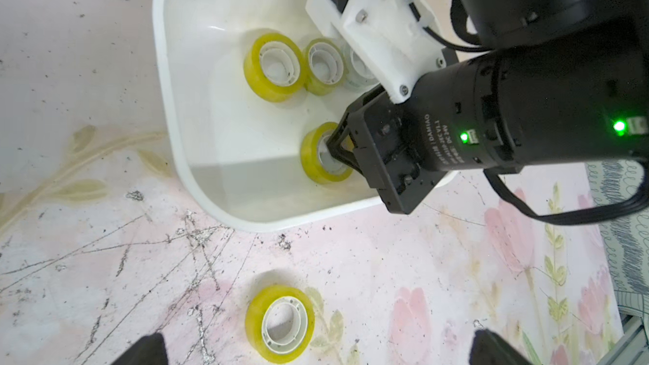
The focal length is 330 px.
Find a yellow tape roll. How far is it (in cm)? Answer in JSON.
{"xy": [281, 344], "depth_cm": 23.5}
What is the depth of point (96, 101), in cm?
21.1
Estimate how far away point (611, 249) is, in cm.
59.4
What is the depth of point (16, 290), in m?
0.18
